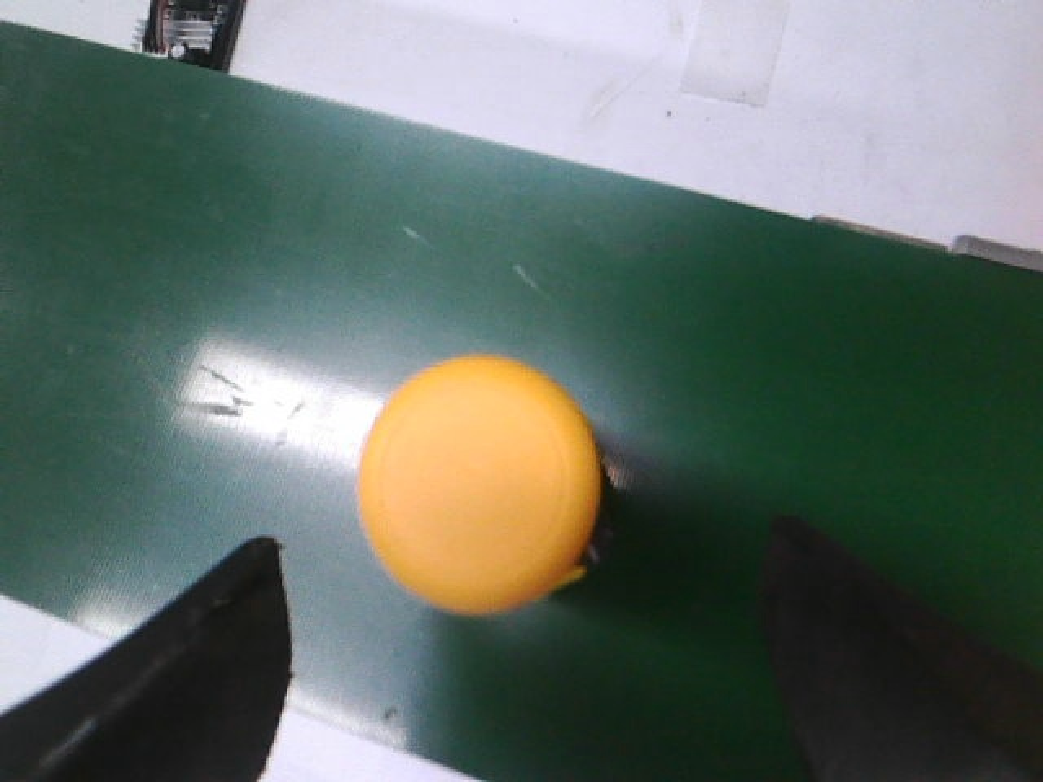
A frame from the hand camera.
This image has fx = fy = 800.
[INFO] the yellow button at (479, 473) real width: 0.04m
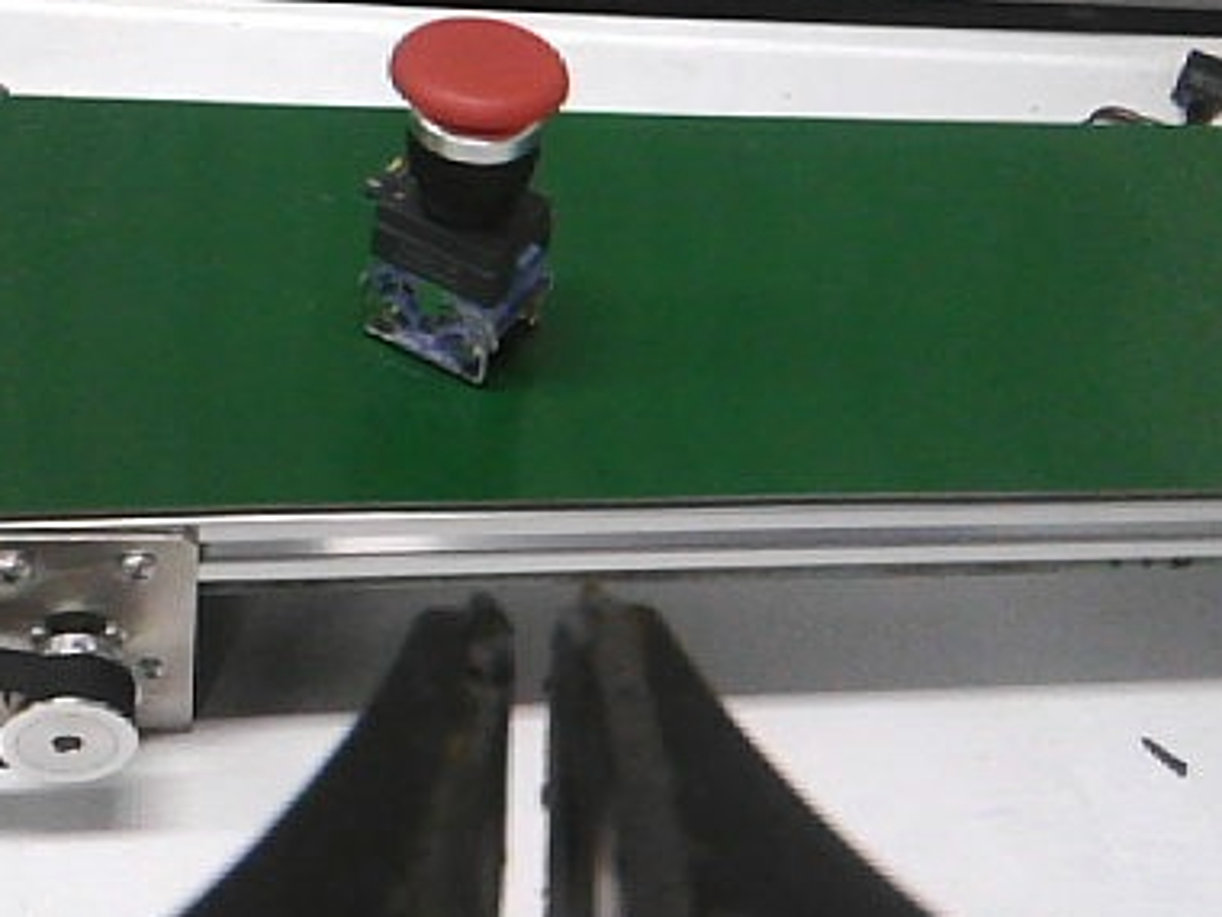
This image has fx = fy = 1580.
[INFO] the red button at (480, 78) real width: 0.04m
